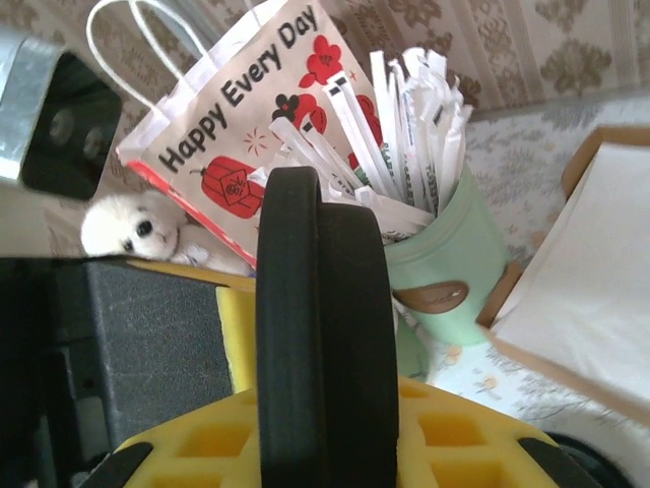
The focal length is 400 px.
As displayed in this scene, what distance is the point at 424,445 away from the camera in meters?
0.062

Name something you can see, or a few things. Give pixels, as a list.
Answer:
- lid (320, 325)

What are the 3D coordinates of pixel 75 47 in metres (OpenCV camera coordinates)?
(-0.347, -0.269, 0.538)

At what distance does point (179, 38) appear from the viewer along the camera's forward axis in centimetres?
63.4

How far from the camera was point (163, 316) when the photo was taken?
4.06 inches

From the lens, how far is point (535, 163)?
422 millimetres

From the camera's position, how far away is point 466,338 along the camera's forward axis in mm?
339

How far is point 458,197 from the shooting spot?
249 mm

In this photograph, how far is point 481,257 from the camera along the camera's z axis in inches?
11.16

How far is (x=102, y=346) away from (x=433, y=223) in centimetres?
19.2

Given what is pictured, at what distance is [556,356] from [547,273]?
0.232 ft

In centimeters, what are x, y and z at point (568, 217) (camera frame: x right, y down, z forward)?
(19.8, -2.2, 32.5)

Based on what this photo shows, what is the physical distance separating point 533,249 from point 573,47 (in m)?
0.235

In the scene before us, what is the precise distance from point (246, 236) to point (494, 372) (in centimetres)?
24.1

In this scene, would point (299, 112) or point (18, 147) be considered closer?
point (18, 147)

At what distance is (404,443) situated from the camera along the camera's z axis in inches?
2.44

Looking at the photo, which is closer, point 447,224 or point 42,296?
point 42,296

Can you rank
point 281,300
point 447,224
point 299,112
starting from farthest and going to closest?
point 299,112, point 447,224, point 281,300
